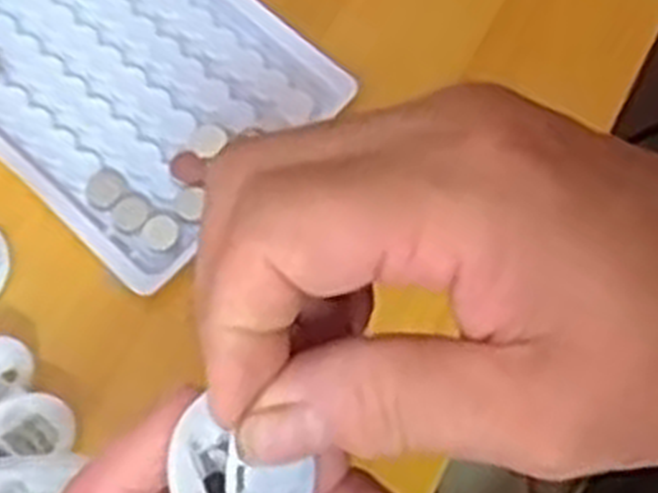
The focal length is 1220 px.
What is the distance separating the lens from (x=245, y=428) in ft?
0.760

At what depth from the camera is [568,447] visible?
22.1 centimetres

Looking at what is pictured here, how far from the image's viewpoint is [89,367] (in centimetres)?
36.4

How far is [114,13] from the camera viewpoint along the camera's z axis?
1.314ft

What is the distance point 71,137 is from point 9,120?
0.069 feet

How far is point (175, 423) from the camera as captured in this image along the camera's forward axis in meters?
0.246

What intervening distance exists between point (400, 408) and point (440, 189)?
0.044m

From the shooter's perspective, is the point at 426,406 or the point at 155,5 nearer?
the point at 426,406

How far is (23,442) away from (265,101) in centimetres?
12.9

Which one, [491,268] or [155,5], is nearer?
[491,268]

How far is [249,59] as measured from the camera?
1.304ft

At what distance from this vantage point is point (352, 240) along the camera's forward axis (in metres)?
0.211

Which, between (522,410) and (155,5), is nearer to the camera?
(522,410)

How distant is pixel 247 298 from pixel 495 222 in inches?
1.84

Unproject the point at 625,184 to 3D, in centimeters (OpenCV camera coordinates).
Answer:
(5.3, -1.1, 21.9)

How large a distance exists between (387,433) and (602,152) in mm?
67

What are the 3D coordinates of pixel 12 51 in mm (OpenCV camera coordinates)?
(-104, -64, 396)

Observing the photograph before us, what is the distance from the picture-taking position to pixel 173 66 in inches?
15.50

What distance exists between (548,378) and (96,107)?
0.715 feet

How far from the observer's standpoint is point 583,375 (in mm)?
216

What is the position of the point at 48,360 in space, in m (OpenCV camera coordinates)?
(-0.084, 0.034, 0.365)
